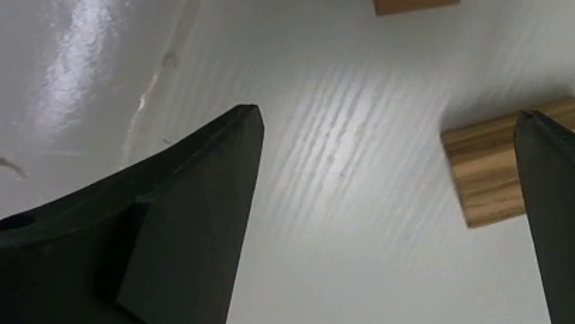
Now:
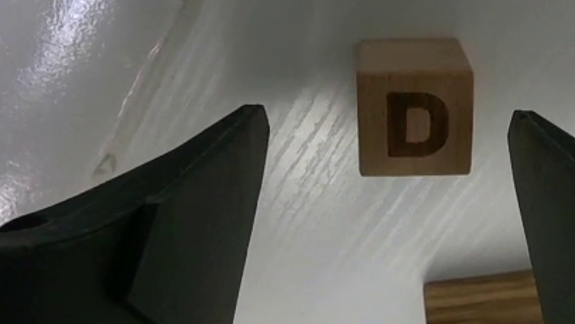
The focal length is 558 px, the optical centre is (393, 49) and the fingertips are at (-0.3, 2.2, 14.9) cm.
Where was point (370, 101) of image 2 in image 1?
out of view
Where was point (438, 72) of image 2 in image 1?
out of view
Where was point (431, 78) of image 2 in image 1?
out of view
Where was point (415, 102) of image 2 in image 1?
out of view
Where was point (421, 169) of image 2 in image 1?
[422, 2]
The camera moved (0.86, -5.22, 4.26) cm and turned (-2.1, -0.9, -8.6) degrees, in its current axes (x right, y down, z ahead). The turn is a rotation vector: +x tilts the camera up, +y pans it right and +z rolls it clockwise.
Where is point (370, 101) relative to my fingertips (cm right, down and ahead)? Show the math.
Same point in image 1: out of view, so can't triangulate
Depth by eye: about 14.1 cm
Right of the camera = (x - centre x) * depth / focal length = (370 - 393) * 14.1 / 558 = -0.6 cm
Down from the camera = (y - centre y) * depth / focal length = (101 - 49) * 14.1 / 558 = 1.3 cm
Offset = (right, down, depth) - fingertips = (-0.6, 1.3, 14.1) - (-0.3, 2.2, 14.9) = (-0.3, -0.9, -0.8) cm
Is that point where the fingertips would close? maybe
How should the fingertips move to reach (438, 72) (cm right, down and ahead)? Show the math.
Same point in image 1: out of view, so can't triangulate
Depth by eye: about 13.9 cm
Right of the camera = (x - centre x) * depth / focal length = (438 - 393) * 13.9 / 558 = 1.1 cm
Down from the camera = (y - centre y) * depth / focal length = (72 - 49) * 13.9 / 558 = 0.6 cm
Offset = (right, down, depth) - fingertips = (1.1, 0.6, 13.9) - (-0.3, 2.2, 14.9) = (1.4, -1.6, -1.0) cm
Is that point where the fingertips would close? maybe
